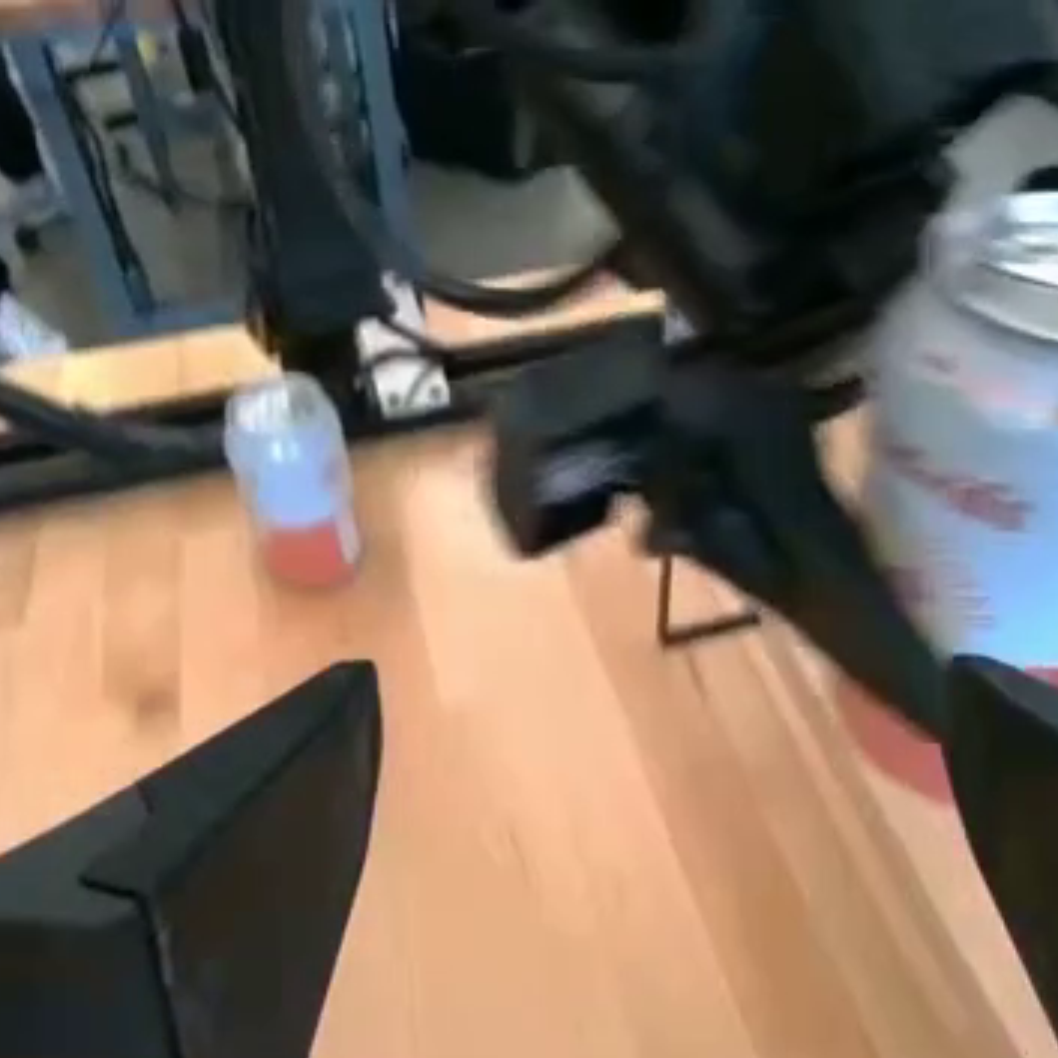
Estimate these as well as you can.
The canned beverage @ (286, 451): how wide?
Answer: approximately 61 mm
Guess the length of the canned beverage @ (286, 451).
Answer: approximately 129 mm
